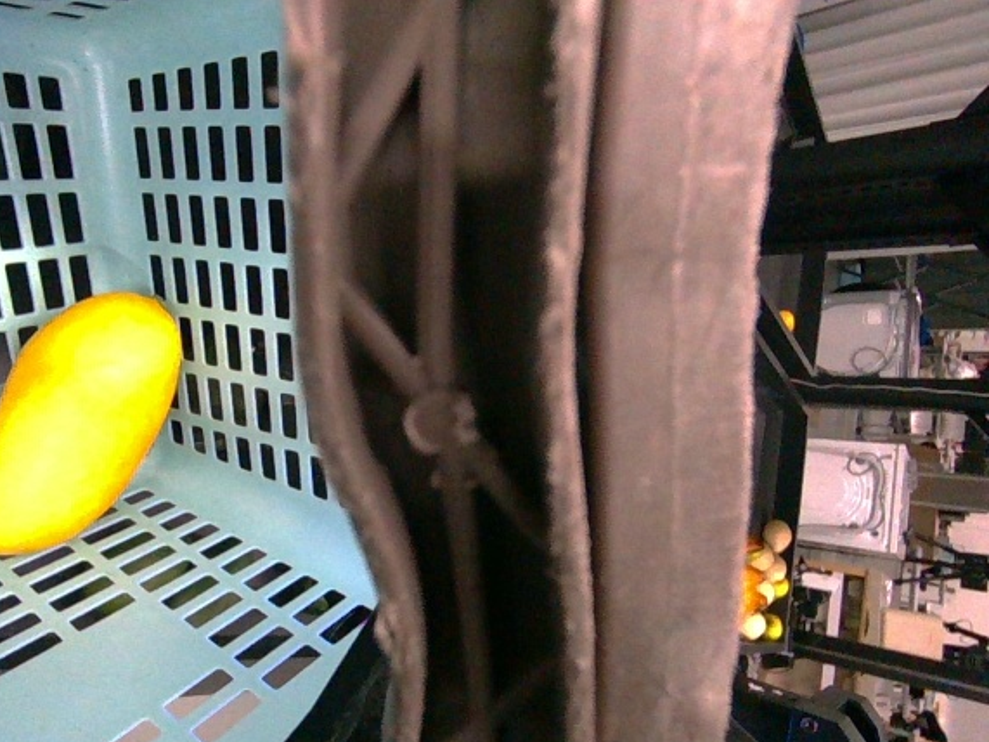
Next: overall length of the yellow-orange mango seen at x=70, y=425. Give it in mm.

113 mm

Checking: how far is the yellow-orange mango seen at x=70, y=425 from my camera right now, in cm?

26.6 cm

